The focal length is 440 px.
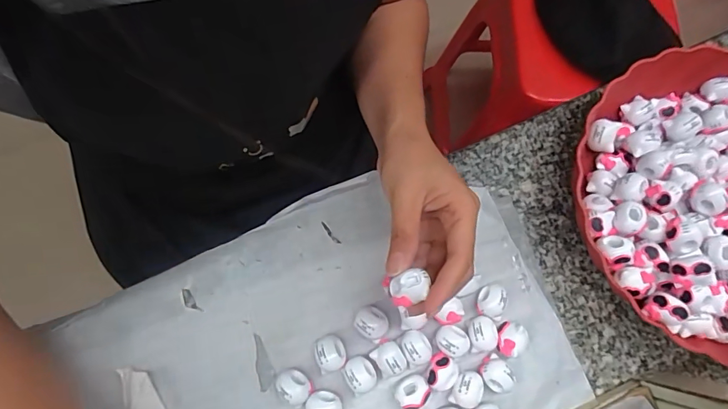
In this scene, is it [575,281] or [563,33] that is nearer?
[575,281]

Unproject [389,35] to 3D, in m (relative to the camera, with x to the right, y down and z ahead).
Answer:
(0.022, -0.144, 0.376)

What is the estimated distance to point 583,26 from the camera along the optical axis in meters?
0.716

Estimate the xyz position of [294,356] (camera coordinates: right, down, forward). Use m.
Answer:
(-0.052, 0.114, 0.329)

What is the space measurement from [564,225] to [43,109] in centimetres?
38.1

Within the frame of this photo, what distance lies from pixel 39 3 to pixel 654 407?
449mm

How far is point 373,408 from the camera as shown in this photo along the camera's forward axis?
326mm

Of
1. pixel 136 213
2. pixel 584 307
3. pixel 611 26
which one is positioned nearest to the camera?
pixel 584 307

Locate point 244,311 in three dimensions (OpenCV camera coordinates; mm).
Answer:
(-91, 82, 336)

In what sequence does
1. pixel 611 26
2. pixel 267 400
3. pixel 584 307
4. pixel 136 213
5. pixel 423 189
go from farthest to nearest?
pixel 611 26 > pixel 136 213 > pixel 584 307 > pixel 267 400 > pixel 423 189

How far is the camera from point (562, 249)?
36.8cm

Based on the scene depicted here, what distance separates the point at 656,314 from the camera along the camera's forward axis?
314mm

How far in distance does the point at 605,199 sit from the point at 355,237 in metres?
0.206

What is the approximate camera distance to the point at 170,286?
1.115 ft

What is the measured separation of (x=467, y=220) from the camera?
0.891 ft

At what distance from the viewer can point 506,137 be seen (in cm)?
39.1

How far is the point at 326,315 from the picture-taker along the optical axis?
338mm

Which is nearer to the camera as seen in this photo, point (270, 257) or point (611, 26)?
point (270, 257)

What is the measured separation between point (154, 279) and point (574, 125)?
0.380 meters

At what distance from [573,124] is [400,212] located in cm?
21.8

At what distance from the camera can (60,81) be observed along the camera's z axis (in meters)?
0.245

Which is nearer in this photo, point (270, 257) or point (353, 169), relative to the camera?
point (270, 257)

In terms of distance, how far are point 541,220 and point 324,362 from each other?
0.698ft
